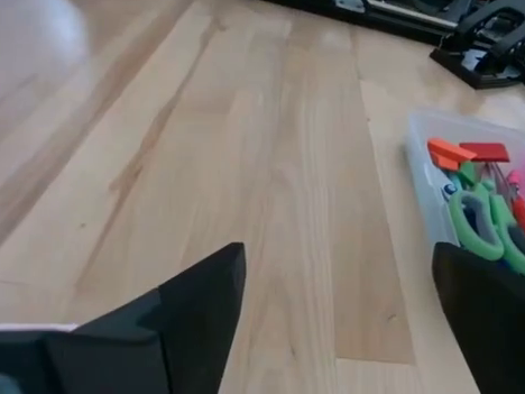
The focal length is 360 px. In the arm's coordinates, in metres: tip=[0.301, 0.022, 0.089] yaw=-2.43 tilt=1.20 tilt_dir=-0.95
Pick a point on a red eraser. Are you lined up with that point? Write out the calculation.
Red eraser: at (493, 153)
Spot straight below the gripper: (278, 383)
Error right in the image: about 0.197 m
Error up in the image: about 0.219 m
Image right, in the arm's axes = (cos(yaw), sin(yaw)) = (cos(-2.43), sin(-2.43)) = (-0.757, -0.653)
Image up, in the arm's axes = (-sin(yaw), cos(yaw)) = (0.653, -0.757)
Move = error right * image right + error up * image up = 0.197 * (-0.757, -0.653) + 0.219 * (0.653, -0.757) = (-0.006, -0.294) m
Goal = tip + move = (0.301, 0.022) + (-0.006, -0.294) = (0.295, -0.272) m
Length of the move = sqrt((-0.006)^2 + (-0.294)^2) = 0.294 m
Lined up (within 0.02 m)? 0.294 >= 0.02, so no
